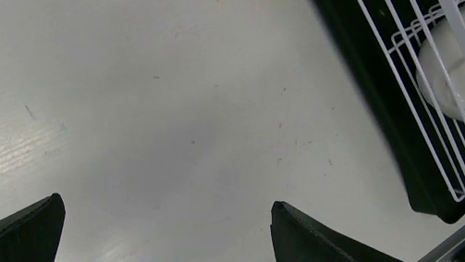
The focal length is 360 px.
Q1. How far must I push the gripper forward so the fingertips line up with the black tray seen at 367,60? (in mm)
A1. About 246 mm along the axis.

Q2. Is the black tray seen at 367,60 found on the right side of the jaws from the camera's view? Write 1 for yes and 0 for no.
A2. 1

